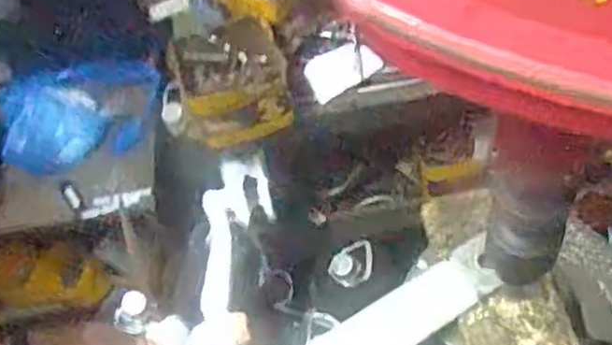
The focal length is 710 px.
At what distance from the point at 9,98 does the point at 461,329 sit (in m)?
1.022

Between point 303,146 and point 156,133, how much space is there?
0.353 meters

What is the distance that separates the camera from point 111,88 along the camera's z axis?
141.2 centimetres

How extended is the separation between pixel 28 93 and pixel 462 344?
3.343 ft

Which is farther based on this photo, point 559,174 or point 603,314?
point 603,314

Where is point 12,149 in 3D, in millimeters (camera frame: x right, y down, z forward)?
(-502, -35, 1335)

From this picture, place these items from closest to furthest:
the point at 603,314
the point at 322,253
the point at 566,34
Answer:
the point at 566,34 → the point at 603,314 → the point at 322,253

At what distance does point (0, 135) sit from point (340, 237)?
2.005 feet

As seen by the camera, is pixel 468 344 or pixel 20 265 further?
pixel 20 265

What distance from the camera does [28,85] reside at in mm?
1354

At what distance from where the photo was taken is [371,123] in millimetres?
1182

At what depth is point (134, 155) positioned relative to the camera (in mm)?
1315

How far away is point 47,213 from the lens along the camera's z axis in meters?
1.438

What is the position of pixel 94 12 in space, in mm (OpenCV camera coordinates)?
(-372, -283, 1389)

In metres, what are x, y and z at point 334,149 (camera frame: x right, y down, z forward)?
(0.049, -0.037, 1.179)

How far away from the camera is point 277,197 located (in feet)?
3.844

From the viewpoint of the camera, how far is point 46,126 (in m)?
1.351

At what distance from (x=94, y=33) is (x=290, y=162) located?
0.486 metres

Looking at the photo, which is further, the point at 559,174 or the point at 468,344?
the point at 468,344

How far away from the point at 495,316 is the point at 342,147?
0.633 meters

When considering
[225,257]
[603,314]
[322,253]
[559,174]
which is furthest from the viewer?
[322,253]

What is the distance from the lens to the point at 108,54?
55.61 inches

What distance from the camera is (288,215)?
3.898 feet
